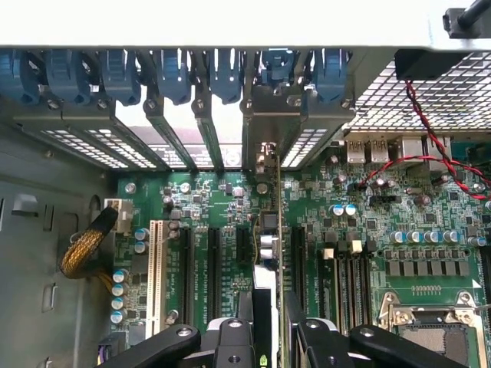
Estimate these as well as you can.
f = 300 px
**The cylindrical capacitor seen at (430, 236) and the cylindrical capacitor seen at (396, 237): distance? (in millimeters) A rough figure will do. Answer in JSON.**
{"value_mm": 26}

